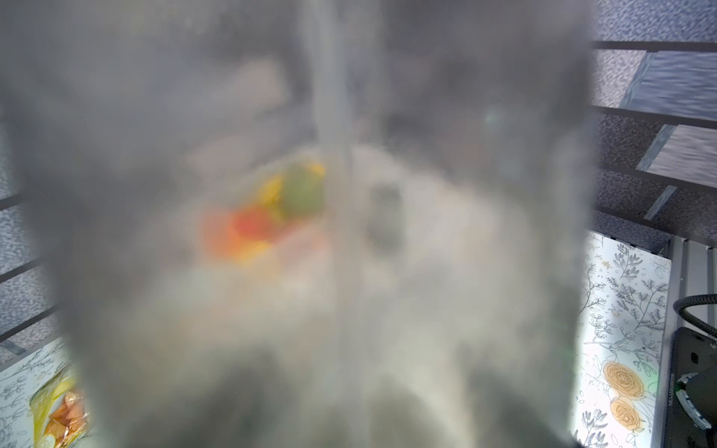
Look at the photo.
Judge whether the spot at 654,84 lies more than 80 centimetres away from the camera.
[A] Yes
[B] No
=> [B] No
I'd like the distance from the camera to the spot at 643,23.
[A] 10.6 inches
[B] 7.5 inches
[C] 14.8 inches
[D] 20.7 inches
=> [C] 14.8 inches
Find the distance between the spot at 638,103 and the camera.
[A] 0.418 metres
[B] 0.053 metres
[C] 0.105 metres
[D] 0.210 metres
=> [A] 0.418 metres
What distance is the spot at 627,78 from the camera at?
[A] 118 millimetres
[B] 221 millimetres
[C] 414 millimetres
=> [C] 414 millimetres
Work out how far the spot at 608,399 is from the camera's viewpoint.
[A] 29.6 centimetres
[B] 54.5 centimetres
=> [A] 29.6 centimetres
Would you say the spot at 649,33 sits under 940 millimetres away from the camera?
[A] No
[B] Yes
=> [B] Yes
